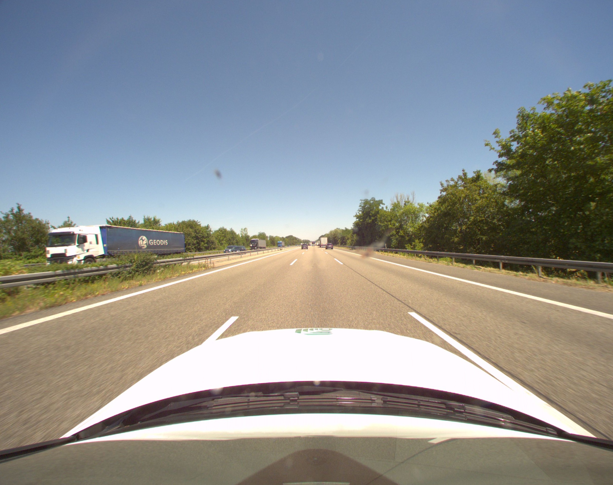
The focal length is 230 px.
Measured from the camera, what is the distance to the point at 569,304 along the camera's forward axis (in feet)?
17.5

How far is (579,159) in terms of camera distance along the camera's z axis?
11325 mm

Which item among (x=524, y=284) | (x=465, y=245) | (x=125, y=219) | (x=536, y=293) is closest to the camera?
(x=536, y=293)

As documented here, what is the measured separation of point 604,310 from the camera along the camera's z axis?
484 cm

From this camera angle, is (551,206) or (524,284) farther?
(551,206)

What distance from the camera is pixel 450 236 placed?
21.4m

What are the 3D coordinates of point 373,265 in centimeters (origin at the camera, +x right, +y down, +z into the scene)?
(410, 160, 1504)

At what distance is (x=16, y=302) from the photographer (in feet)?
17.7

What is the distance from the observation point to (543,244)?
507 inches

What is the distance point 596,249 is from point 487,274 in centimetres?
498

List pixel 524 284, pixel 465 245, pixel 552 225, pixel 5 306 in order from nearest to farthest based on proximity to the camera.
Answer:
1. pixel 5 306
2. pixel 524 284
3. pixel 552 225
4. pixel 465 245

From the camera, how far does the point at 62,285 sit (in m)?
6.71

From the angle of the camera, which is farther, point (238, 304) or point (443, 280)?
point (443, 280)

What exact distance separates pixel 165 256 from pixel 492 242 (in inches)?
904

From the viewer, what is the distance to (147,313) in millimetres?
5093

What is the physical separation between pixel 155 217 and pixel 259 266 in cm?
4672

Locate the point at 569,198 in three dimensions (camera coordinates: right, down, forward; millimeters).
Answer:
(13342, -2148, 11838)

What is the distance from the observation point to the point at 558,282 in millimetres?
8219

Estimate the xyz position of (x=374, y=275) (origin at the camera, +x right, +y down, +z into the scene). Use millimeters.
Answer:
(2954, 1556, 10629)

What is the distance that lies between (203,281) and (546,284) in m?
12.7

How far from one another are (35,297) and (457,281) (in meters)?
13.5

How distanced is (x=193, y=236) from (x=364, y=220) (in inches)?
1615
